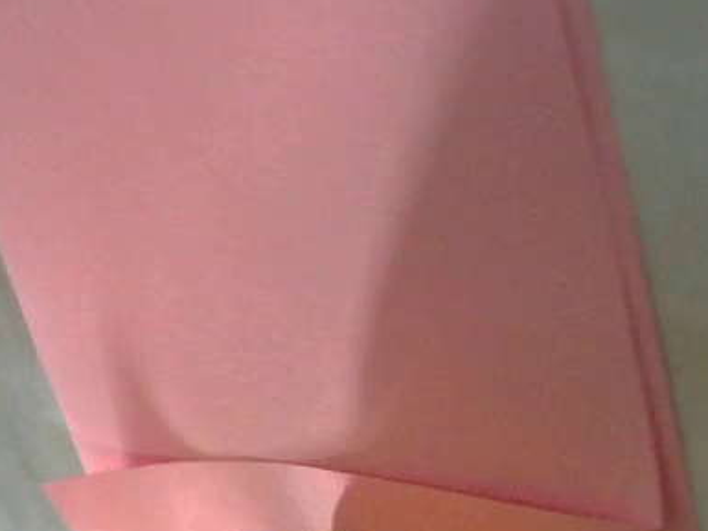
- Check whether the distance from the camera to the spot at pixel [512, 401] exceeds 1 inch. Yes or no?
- yes
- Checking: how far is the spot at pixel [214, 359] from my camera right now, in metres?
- approx. 0.095 metres
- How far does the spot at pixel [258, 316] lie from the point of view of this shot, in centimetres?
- approx. 8.6 centimetres
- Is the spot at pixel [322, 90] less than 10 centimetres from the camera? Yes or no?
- yes
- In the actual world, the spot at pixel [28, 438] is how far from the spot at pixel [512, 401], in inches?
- approx. 4.9 inches
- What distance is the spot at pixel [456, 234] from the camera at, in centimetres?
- approx. 6.5 centimetres
